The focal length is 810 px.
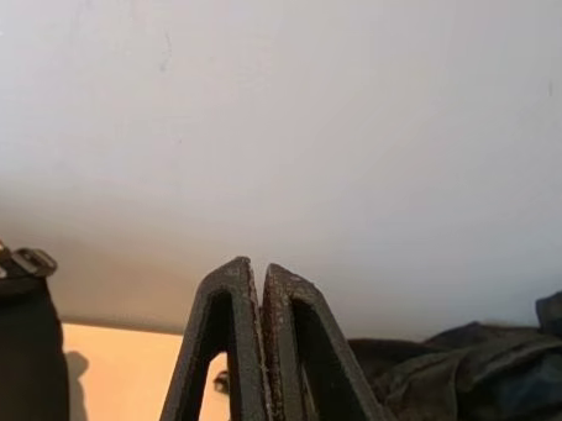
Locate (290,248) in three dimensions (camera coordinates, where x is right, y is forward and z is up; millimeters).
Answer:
(7, 736, -36)

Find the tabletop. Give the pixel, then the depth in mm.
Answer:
(131,400), 740 mm

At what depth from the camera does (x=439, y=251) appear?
0.73 m

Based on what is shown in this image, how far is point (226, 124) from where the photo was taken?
0.66 m

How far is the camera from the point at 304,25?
0.61 m

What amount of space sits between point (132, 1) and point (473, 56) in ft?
0.82

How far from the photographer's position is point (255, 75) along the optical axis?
637mm

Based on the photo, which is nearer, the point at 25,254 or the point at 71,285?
the point at 25,254

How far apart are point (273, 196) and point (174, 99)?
0.399 feet

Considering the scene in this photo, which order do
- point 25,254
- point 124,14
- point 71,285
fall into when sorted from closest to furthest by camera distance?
point 124,14
point 25,254
point 71,285

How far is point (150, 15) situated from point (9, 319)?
257 millimetres

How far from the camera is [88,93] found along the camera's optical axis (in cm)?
65.2

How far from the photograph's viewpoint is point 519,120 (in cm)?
64.9

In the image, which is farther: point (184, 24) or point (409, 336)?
point (409, 336)

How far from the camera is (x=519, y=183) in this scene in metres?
0.68

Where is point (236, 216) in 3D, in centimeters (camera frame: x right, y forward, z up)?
(-4.2, 72.0, -0.7)

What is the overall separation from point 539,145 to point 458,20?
127 millimetres

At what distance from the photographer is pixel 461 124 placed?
652 mm
